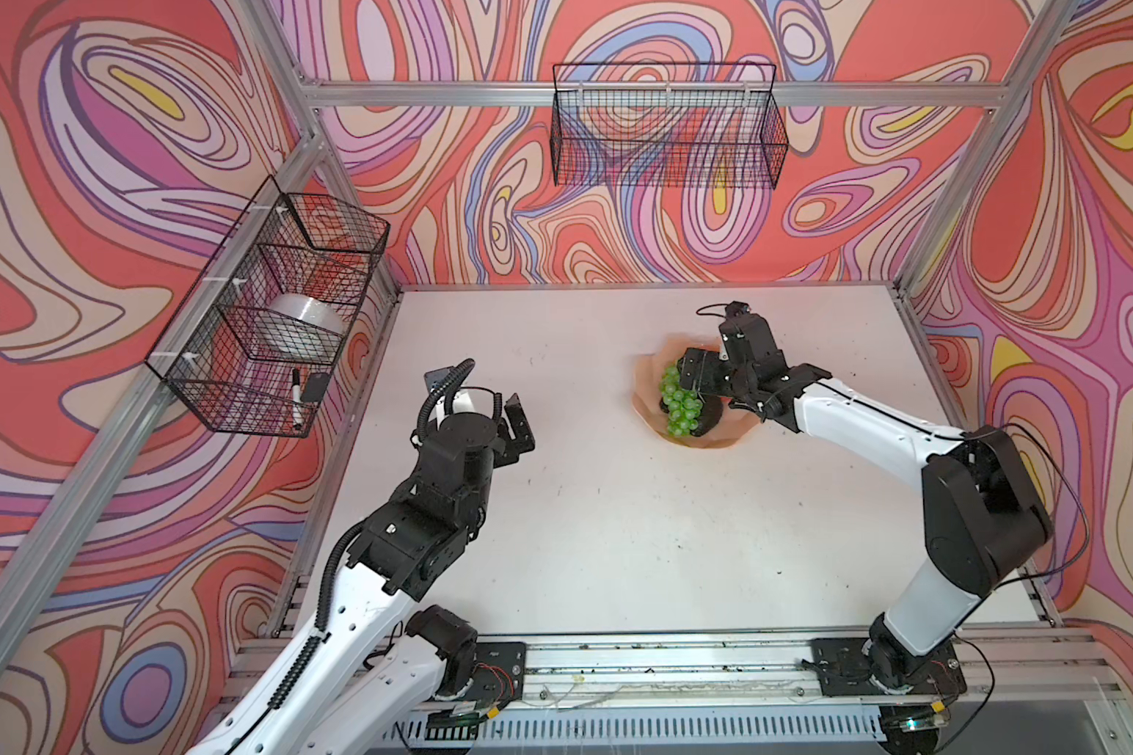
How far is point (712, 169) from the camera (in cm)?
106.1
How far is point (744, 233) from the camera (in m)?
1.18
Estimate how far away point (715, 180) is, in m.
1.09
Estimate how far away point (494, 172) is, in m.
1.06
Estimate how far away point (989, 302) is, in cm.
99.6
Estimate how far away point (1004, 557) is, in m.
0.47
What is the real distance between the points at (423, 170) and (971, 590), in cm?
106.2
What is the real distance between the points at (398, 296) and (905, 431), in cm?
108.7
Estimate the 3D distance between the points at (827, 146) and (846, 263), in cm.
32.4
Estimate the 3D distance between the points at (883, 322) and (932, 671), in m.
0.68
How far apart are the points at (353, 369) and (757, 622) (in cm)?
89.4
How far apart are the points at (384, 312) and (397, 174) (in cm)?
34.3
